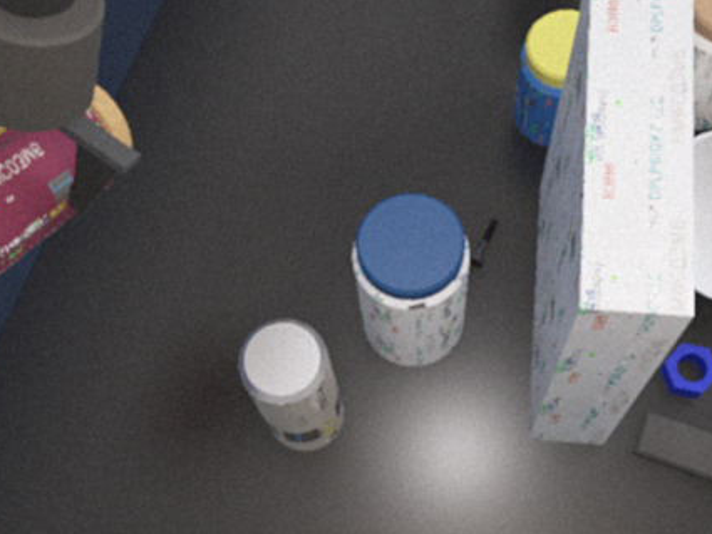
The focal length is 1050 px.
Query: Length of the straight line joining the jar at pixel 411,278 and the nut at pixel 699,360, in centimeters? Just the number.
Result: 23.9
Query: How far off is the nut at pixel 699,360 from whoever took this picture, in centimeters? Just the number.
Result: 72.7
Query: Hey, which is nearer the camera, the jar at pixel 411,278 or the spot at pixel 709,352?
Result: jar at pixel 411,278
Query: Of the spot at pixel 44,201 and the spot at pixel 337,317, which sits deeper in the scene?
Result: spot at pixel 337,317
Query: How far does the spot at pixel 484,489 lie from the point of view of this shot, in centimeters? Just the number.
Result: 71.2
Query: Camera distance of the spot at pixel 548,123, in centimeters? Just the number.
Result: 77.2
Query: what depth is the spot at pixel 77,243 at
(Unit: centimeters) Just the number.
Result: 80.4
